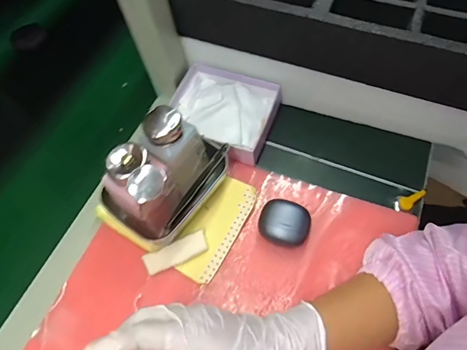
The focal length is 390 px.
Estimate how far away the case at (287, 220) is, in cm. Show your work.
Edge pixels: (258, 223), (311, 223)
Physical size ≈ 6.0 cm
Size in the image = 311 - 258 = 53 px
Depth = focal length * physical size / size in the image = 390 * 6.0 / 53 = 44.2 cm
